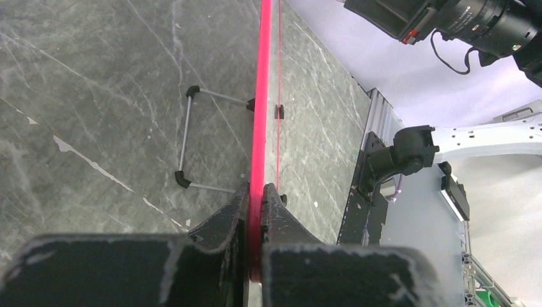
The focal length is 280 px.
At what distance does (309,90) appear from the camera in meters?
0.617

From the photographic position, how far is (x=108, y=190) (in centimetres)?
30.7

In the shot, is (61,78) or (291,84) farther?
(291,84)

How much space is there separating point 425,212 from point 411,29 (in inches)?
24.00

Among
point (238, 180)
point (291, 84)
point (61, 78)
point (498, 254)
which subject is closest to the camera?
point (61, 78)

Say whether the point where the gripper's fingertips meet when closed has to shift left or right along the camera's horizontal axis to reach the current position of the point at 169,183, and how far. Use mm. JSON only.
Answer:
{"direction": "left", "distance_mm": 123}

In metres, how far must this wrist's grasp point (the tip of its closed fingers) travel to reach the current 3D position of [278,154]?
0.340

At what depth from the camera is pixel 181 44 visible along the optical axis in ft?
1.427

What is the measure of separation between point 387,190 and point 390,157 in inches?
3.97

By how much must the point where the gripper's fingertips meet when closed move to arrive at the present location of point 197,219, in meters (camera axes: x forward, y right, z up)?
(0.211, -0.089, -0.066)

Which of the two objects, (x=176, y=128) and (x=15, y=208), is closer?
(x=15, y=208)

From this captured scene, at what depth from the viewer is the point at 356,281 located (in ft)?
0.103

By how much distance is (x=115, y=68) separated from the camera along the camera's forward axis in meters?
0.356

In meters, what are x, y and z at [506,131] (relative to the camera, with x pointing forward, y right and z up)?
(0.497, 0.431, 0.044)

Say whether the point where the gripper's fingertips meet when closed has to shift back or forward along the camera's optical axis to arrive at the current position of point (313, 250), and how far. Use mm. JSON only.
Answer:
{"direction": "back", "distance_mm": 115}

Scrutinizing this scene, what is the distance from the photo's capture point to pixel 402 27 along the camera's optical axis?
13.25 inches

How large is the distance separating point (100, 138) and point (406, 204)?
2.287 ft

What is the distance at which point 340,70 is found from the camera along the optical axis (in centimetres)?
73.8

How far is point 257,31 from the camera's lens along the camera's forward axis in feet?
1.872

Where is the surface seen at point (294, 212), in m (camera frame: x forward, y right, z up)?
(0.469, 0.042, -0.097)

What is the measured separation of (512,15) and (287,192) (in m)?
0.367

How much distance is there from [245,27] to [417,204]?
0.637 metres

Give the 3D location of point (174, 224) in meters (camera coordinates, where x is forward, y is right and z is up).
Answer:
(0.339, -0.118, -0.085)

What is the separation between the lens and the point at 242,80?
49.3 centimetres

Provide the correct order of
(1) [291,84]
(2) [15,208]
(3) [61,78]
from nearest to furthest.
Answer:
(2) [15,208] → (3) [61,78] → (1) [291,84]

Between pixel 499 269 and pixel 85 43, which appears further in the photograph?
pixel 499 269

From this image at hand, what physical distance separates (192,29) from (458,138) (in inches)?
20.73
